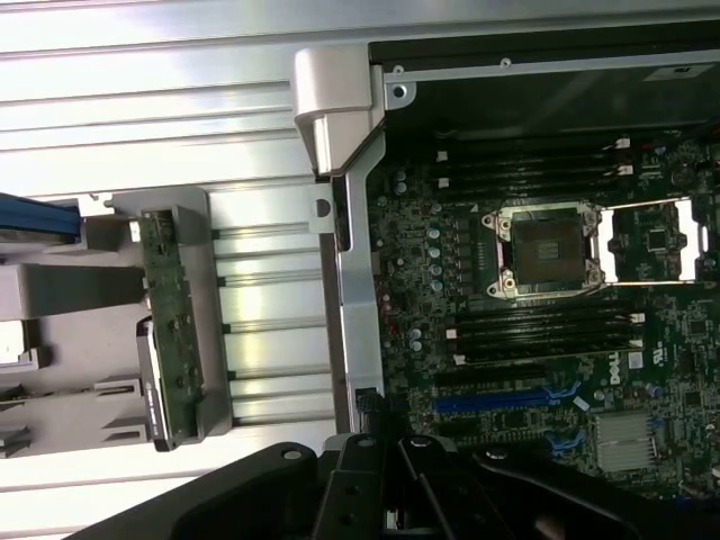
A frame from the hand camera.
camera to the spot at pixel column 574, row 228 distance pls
About 35cm
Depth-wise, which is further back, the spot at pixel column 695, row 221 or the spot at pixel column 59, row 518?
The spot at pixel column 59, row 518
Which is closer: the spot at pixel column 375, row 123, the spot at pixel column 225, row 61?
The spot at pixel column 375, row 123
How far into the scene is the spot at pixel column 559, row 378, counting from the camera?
About 36cm
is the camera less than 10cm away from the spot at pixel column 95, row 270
Nope
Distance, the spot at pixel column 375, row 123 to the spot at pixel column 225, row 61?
About 23cm
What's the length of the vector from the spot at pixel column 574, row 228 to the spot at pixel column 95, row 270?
About 36cm
